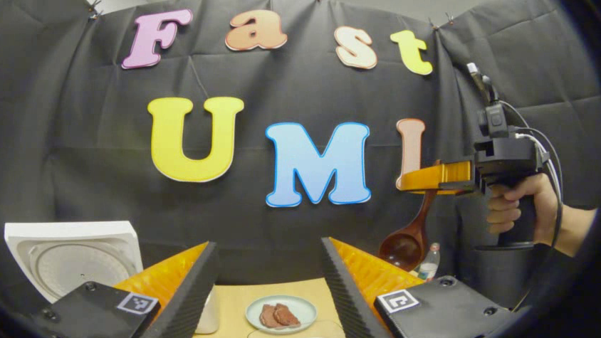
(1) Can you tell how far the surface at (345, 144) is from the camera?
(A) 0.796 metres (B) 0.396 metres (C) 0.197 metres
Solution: A
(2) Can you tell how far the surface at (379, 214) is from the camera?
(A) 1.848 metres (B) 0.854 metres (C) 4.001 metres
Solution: B
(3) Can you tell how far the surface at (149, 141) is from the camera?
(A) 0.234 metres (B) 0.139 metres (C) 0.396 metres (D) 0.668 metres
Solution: D
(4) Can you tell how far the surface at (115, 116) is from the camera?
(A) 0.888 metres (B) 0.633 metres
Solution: B
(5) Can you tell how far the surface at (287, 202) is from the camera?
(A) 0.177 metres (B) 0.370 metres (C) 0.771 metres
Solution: C
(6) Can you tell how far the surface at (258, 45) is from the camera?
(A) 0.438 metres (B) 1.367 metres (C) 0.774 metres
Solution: C
